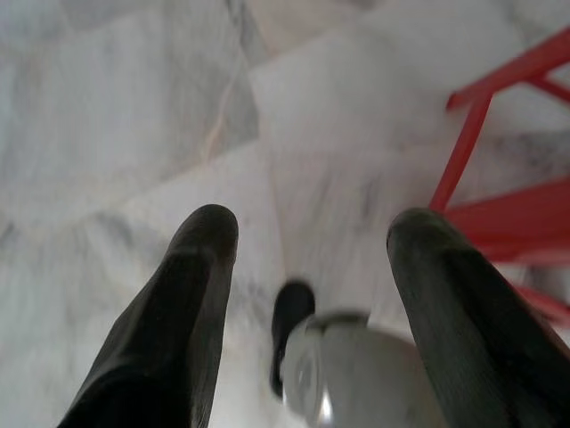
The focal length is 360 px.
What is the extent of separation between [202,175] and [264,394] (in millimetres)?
400

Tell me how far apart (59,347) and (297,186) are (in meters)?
0.505

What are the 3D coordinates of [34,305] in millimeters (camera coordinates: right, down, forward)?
(-444, 162, 636)

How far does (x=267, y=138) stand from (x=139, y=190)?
250mm

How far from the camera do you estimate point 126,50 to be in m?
0.679

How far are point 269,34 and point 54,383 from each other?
73.9 centimetres

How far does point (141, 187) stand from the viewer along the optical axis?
65.3cm

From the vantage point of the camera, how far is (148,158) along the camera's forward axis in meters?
0.658

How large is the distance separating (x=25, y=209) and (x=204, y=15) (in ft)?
1.604

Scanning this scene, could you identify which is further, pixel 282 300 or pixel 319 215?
pixel 319 215

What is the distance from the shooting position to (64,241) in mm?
645

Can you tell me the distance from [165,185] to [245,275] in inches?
8.56

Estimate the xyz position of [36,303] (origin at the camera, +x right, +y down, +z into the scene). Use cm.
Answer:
(-44.0, 15.9, 63.6)

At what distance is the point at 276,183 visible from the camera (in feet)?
2.150

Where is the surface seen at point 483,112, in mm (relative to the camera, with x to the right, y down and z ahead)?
(301, -154, 545)

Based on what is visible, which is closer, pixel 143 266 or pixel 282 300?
pixel 282 300

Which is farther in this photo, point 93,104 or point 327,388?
point 93,104

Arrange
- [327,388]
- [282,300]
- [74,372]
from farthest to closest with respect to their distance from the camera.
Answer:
[74,372], [282,300], [327,388]

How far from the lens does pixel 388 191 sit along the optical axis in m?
0.657

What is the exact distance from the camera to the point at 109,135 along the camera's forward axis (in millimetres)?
662

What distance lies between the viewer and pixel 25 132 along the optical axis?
663 mm

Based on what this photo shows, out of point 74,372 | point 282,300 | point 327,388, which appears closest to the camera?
point 327,388

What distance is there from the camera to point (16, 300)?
0.637m
